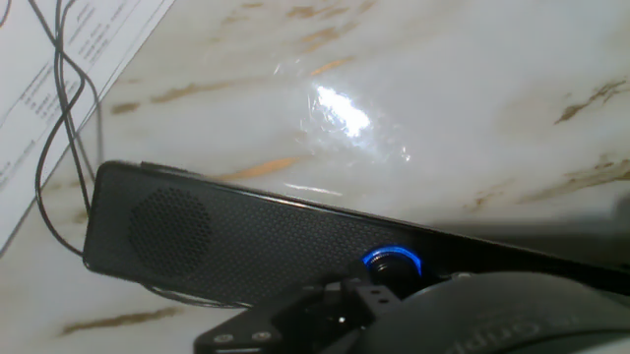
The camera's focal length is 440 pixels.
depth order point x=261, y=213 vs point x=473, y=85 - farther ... point x=473, y=85
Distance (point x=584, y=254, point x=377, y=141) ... 13.8 centimetres
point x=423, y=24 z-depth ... 27.3 centimetres
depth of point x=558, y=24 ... 26.4 centimetres
